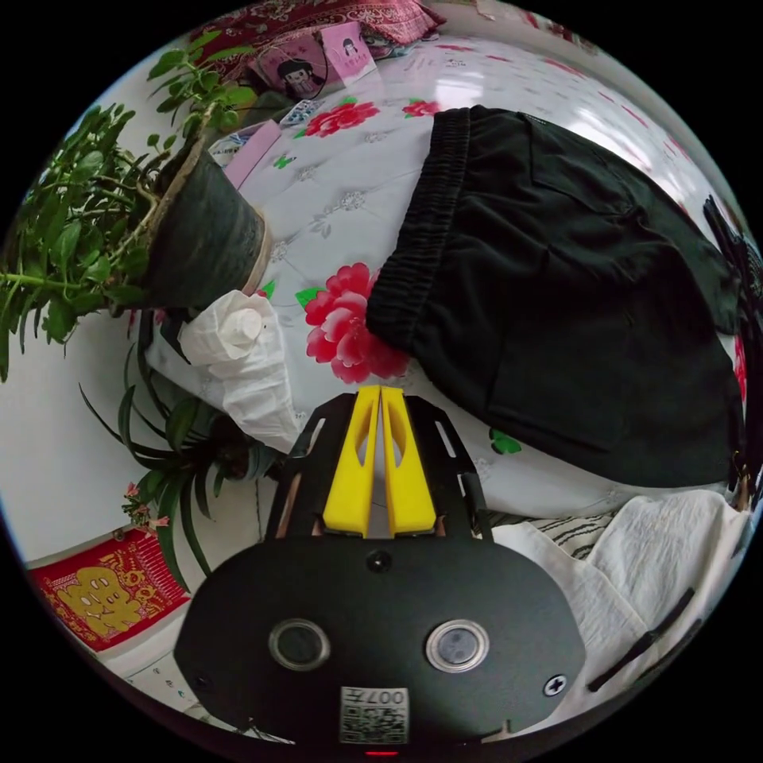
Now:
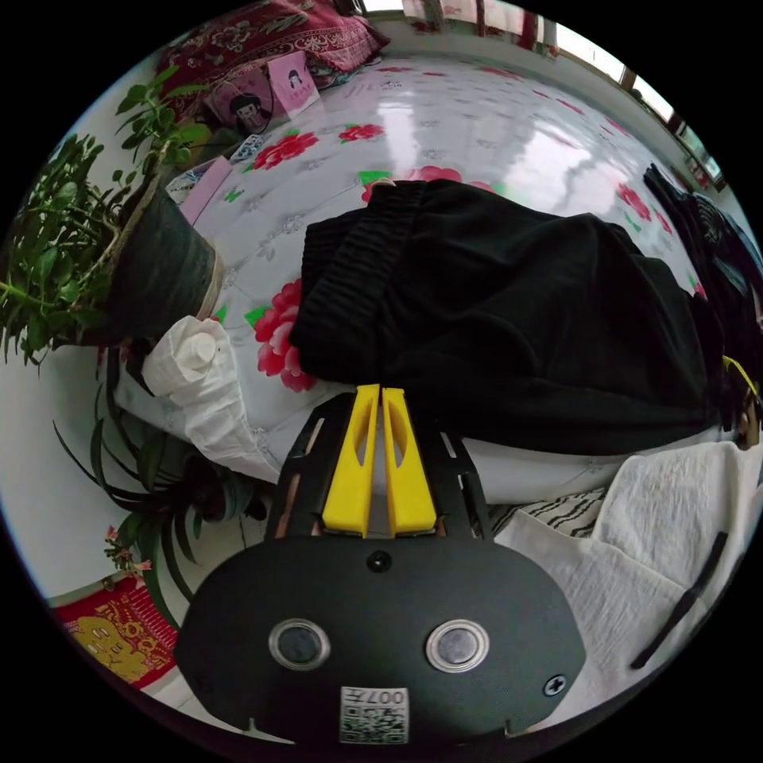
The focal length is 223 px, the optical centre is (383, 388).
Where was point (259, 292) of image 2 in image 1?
[313, 271]
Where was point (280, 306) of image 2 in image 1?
[335, 290]
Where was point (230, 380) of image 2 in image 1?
[275, 361]
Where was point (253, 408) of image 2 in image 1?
[299, 393]
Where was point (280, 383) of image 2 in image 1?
[329, 371]
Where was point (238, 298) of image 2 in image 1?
[289, 274]
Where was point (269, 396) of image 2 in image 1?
[316, 382]
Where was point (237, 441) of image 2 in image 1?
[278, 422]
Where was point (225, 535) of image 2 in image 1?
[240, 493]
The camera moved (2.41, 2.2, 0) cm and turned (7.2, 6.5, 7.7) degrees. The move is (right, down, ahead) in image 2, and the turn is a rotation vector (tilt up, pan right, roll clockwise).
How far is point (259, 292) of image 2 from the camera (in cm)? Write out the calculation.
In image 1: (313, 271)
Lens distortion: too large to triangulate
Depth by eye ≈ 20.7 cm
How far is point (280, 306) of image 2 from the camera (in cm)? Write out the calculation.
In image 1: (335, 290)
Lens distortion: too large to triangulate
Depth by eye ≈ 20.2 cm
